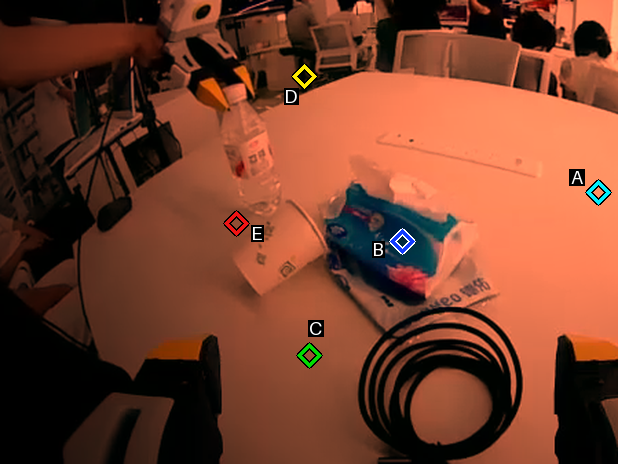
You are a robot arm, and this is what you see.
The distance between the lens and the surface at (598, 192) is 282 millimetres.
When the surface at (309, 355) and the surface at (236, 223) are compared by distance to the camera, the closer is the surface at (309, 355).
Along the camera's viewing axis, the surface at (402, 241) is 250 millimetres out.
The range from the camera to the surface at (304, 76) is 3337 millimetres.
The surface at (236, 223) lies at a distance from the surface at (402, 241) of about 254 millimetres.
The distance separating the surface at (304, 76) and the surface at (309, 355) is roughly 3720 millimetres.
